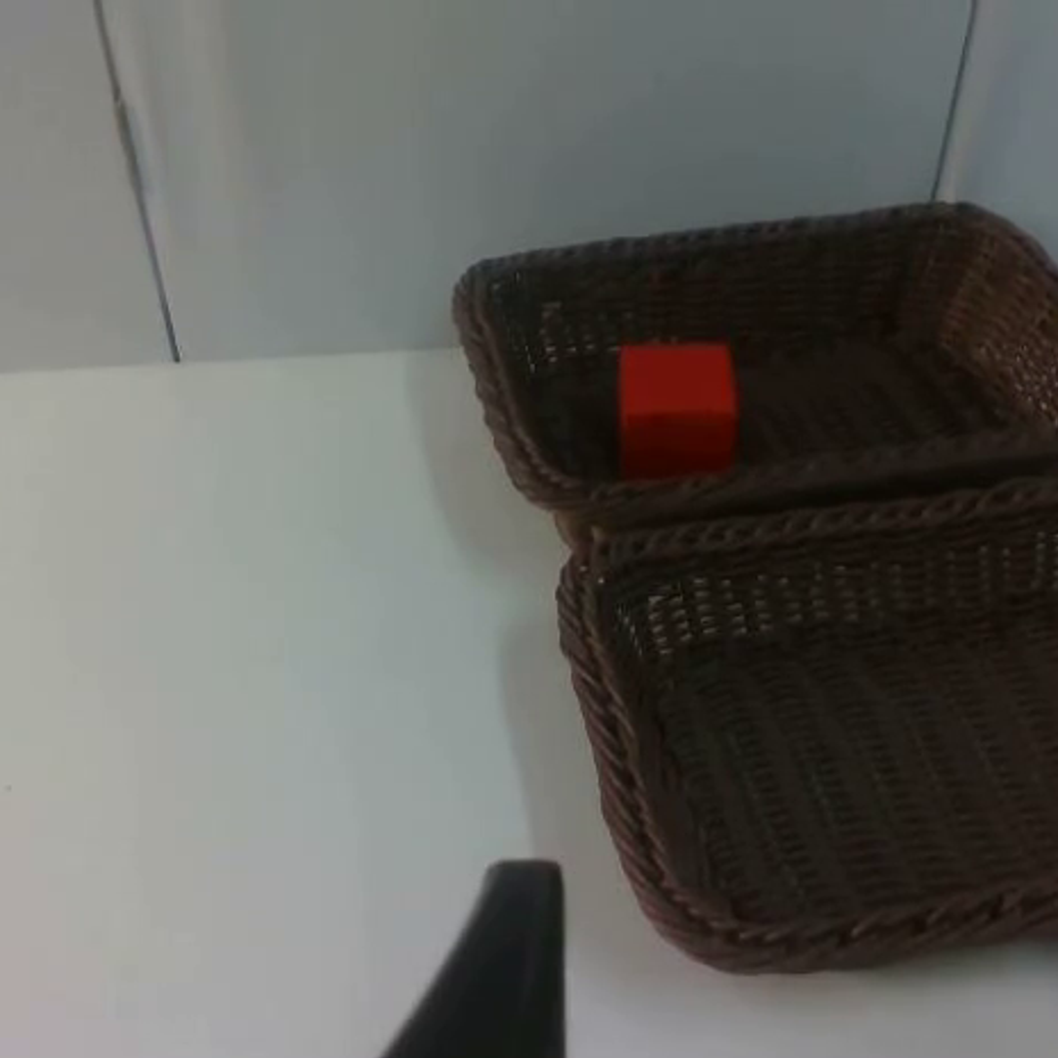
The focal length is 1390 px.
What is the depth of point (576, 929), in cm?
49.4
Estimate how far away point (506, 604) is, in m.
0.611
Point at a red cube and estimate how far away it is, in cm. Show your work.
Pixel: (679, 387)
Opposite edges: (620, 411), (736, 411)
Span in pixels = 736 - 620 = 116 px
Real span ≈ 5.0 cm
Distance from the camera = focal length × real span / span in pixels = 1390 × 5.0 / 116 = 59.9 cm
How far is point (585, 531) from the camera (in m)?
0.578
